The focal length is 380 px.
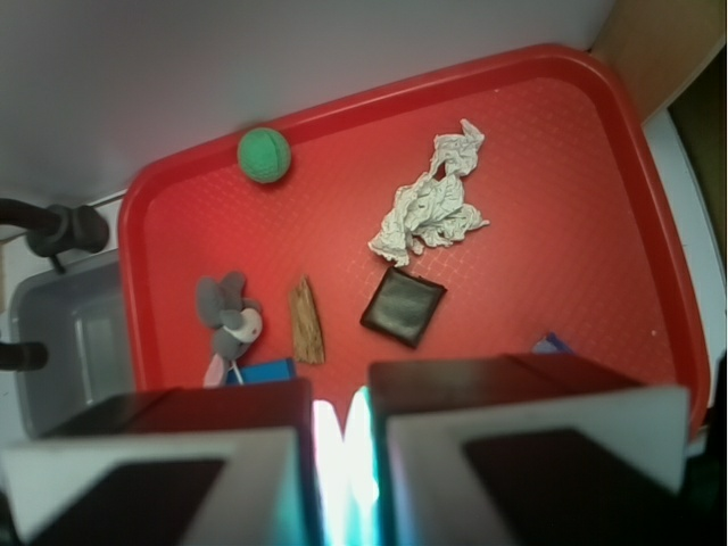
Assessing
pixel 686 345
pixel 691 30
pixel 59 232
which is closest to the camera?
pixel 691 30

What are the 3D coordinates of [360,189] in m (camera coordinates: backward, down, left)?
(-0.277, -0.066, -0.010)

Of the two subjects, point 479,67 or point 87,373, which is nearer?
point 479,67

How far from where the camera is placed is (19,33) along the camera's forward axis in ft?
0.57

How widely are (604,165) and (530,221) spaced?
6.5 centimetres

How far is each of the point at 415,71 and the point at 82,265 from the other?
33.3 centimetres

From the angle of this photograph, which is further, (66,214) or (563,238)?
(66,214)

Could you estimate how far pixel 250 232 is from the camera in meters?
0.29

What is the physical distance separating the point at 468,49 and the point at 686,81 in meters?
0.14

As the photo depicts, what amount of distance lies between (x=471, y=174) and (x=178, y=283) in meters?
0.24

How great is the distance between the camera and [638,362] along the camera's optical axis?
23.1cm

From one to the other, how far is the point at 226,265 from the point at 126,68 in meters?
0.15

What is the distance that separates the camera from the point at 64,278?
0.34 m

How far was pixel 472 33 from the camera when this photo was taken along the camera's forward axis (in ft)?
0.78

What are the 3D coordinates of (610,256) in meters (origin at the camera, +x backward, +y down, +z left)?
(-0.240, -0.015, -0.176)

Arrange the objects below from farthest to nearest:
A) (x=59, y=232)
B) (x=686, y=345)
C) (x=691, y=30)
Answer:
(x=59, y=232), (x=686, y=345), (x=691, y=30)

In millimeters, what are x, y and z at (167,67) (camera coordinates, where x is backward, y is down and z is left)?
(-222, -130, 110)

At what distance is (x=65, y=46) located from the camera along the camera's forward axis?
189 mm

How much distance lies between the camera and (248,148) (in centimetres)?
26.7

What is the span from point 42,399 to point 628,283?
1.586ft

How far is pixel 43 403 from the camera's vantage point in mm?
320

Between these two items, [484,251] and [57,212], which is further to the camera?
[57,212]

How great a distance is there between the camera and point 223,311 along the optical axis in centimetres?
25.7
